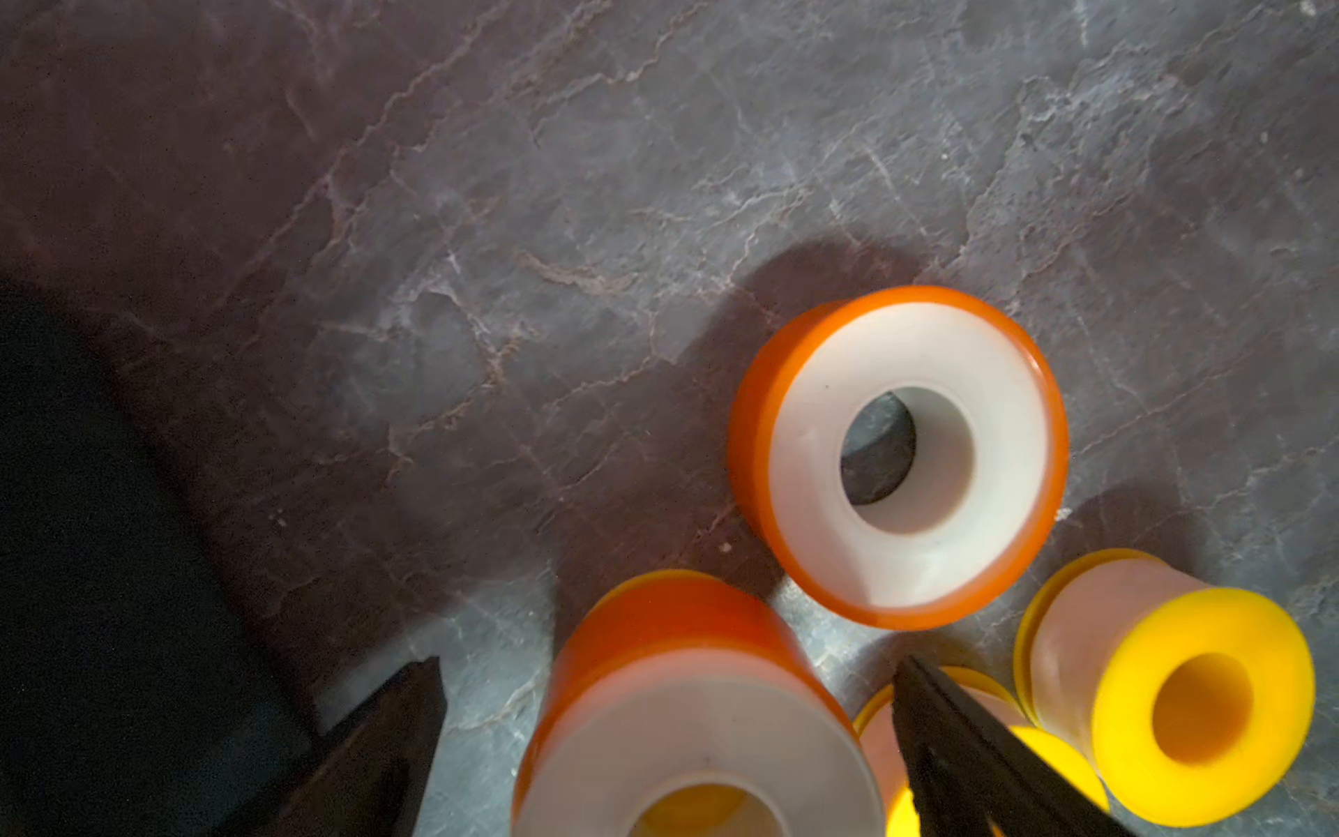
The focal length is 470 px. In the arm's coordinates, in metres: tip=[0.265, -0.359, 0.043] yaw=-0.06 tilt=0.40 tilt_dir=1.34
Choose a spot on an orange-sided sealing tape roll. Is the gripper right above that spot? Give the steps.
Orange-sided sealing tape roll: at (694, 736)
Where the gripper would land: (665, 681)
Error right in the image ≈ 0.004 m
Error up in the image ≈ -0.001 m
Image right, in the arm's axes = (cos(yaw), sin(yaw)) = (cos(-0.06), sin(-0.06)) = (0.998, -0.060)
Image up, in the arm's axes = (-sin(yaw), cos(yaw)) = (0.060, 0.998)
Move = error right × image right + error up × image up = 0.004 × (0.998, -0.060) + (-0.001) × (0.060, 0.998) = (0.004, -0.001) m
Target = tip + move = (0.265, -0.359) + (0.004, -0.001) = (0.269, -0.360) m
Distance to move = √(0.004² + (-0.001)²) = 0.004 m
Lined up (within 0.02 m)? 0.004 < 0.02, so yes
